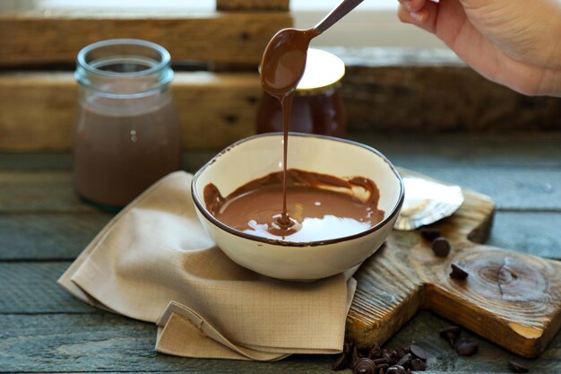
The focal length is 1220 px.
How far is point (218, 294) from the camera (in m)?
0.757
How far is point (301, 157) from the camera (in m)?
0.775
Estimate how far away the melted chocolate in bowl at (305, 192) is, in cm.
77.9
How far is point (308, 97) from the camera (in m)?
0.869
